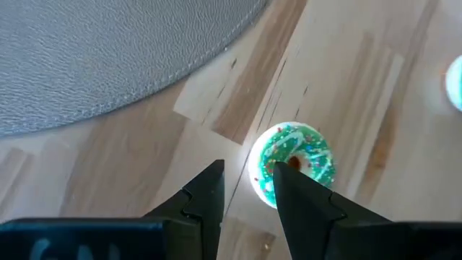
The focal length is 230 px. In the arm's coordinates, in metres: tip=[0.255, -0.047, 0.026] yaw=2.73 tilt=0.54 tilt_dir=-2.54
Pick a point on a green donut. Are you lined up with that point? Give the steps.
Green donut: pixel (293, 158)
Where the gripper would land: (235, 170)
Error right in the image: about 0.029 m
Error up in the image: about 0.007 m
Image right, in the arm's axes = (cos(yaw), sin(yaw)) = (cos(2.73), sin(2.73)) = (-0.916, 0.400)
Image up, in the arm's axes = (-sin(yaw), cos(yaw)) = (-0.400, -0.916)
Move = error right * image right + error up * image up = 0.029 * (-0.916, 0.400) + 0.007 * (-0.400, -0.916) = (-0.029, 0.005) m
Target = tip + move = (0.255, -0.047) + (-0.029, 0.005) = (0.226, -0.042) m
Length of the move = sqrt((-0.029)^2 + 0.005^2) = 0.029 m
Lined up (within 0.02 m)? 0.029 >= 0.02, so no
